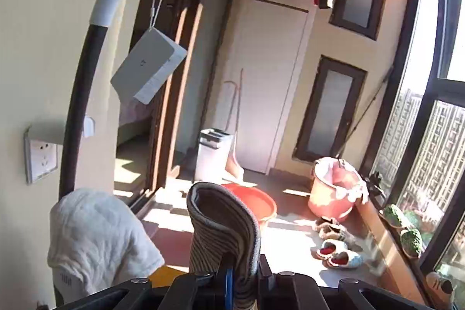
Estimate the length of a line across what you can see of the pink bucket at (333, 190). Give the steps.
Actual size ≈ 43.5 cm
Edges: (311, 187), (368, 194)
Apparent size = √((368 - 311)² + (194 - 187)²) = 57 px
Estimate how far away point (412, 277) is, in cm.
124.3
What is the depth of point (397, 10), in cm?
190.8
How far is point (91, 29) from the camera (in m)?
0.30
